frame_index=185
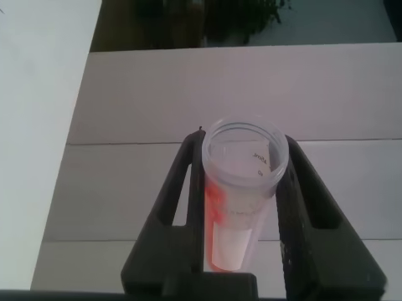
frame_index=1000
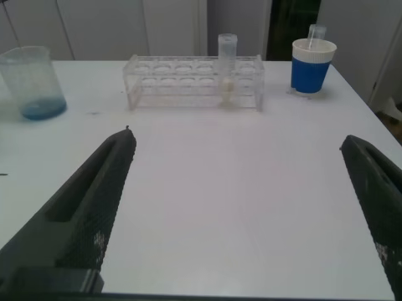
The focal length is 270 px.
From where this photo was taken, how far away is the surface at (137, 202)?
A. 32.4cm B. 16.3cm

A

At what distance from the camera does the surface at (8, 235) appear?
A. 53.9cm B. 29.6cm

B

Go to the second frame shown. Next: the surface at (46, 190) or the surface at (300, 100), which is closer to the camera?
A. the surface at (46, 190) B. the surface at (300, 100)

A

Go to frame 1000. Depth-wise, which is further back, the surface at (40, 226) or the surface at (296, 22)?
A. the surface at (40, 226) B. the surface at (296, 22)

B

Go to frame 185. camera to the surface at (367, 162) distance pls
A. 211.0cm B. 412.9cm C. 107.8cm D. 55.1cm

C

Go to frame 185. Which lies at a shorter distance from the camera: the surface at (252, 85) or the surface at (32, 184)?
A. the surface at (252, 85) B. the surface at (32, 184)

B

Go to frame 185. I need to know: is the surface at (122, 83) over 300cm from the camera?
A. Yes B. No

B

